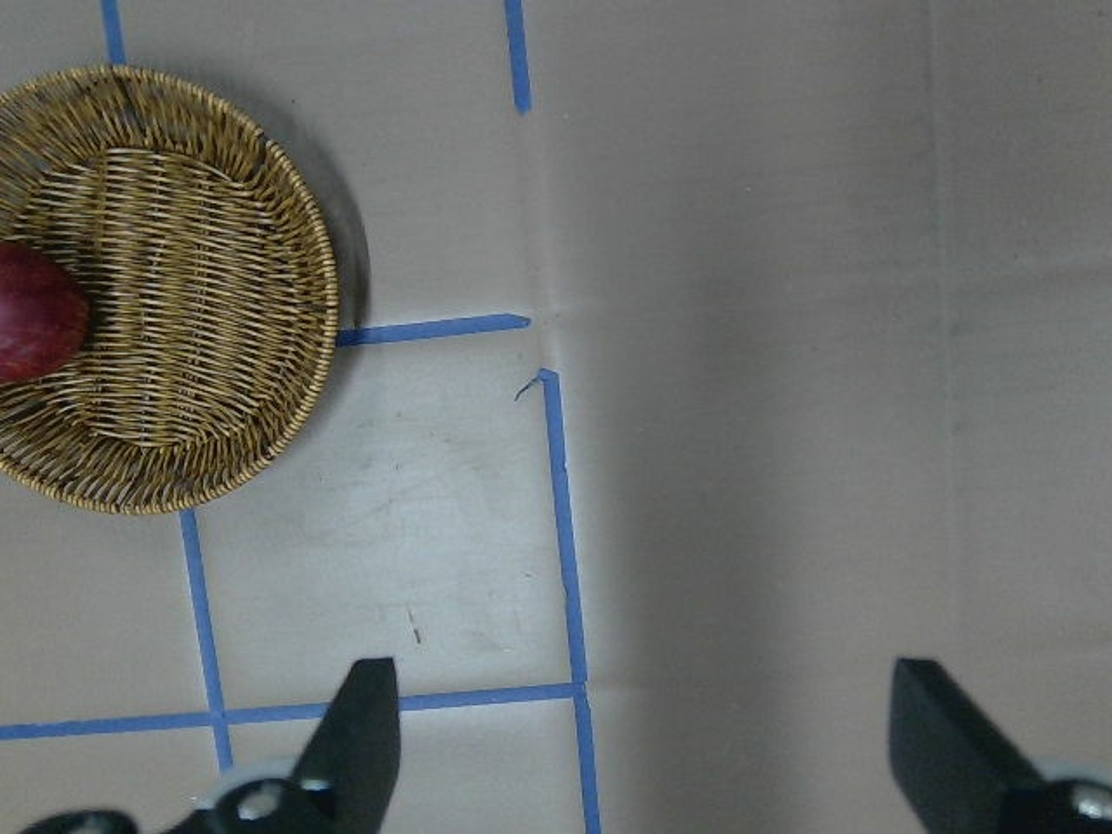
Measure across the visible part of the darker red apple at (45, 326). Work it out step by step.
Real size ~ 6.5 cm
Opposite edges: (45, 256), (45, 374)
Size in pixels = 374 - 256 = 118 px
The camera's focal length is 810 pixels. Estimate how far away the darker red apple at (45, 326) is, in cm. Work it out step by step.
Depth = focal length * real size / size in pixels = 810 * 6.5 / 118 = 44.6 cm
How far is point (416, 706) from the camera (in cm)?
52.2
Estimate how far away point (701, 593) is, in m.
0.510
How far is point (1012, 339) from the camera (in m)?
0.483
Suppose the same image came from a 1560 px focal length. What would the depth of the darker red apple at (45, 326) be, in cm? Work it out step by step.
Depth = focal length * real size / size in pixels = 1560 * 6.5 / 118 = 85.9 cm
